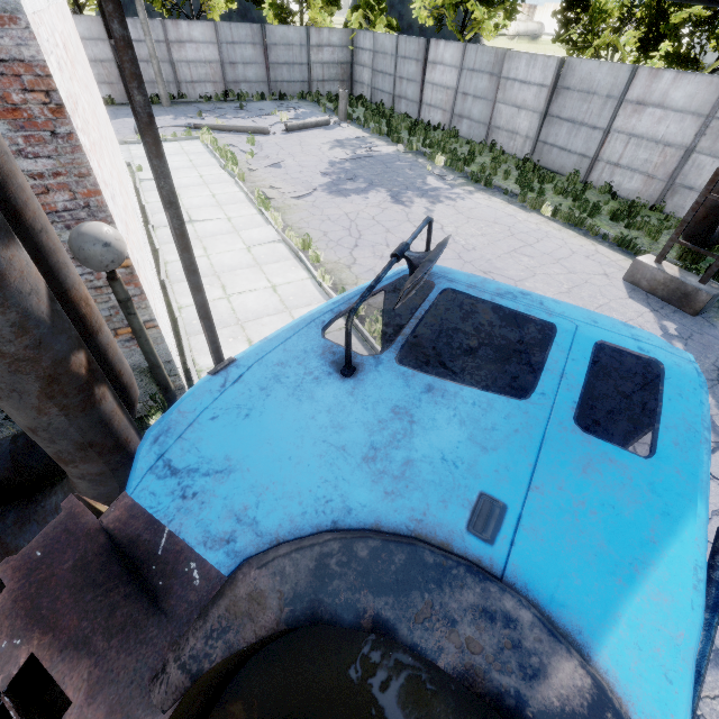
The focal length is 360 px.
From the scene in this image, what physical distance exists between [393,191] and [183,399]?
1283 centimetres

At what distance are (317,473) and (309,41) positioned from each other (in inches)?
1222

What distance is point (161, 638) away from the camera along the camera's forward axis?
4.11ft

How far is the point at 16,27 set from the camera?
2.65m

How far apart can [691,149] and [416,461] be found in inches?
626

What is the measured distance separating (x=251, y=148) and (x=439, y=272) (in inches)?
604

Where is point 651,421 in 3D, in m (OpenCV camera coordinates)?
(1.81, 0.39, 2.23)

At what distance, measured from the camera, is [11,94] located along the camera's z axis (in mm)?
2846

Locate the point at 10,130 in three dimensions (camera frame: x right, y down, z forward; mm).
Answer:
(-2875, -1884, 2963)

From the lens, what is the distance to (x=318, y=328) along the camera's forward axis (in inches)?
83.2

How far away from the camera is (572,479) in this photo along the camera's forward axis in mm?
1525

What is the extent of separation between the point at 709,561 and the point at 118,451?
4.47m

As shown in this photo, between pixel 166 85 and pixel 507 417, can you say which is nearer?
pixel 507 417

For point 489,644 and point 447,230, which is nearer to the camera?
point 489,644

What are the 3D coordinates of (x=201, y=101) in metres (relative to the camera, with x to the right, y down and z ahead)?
(-9.97, -16.29, 22.72)

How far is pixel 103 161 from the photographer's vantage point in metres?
4.74

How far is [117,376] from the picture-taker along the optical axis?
3439 millimetres

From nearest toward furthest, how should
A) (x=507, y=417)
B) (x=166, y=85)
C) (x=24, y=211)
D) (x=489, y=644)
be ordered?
(x=489, y=644) < (x=507, y=417) < (x=24, y=211) < (x=166, y=85)

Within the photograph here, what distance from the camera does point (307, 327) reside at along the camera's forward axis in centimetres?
212

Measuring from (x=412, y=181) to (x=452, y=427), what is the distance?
14108 millimetres

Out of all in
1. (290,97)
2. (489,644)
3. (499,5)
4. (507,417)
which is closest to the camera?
(489,644)

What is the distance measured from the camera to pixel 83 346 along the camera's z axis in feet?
8.05

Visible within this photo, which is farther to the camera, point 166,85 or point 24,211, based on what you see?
point 166,85
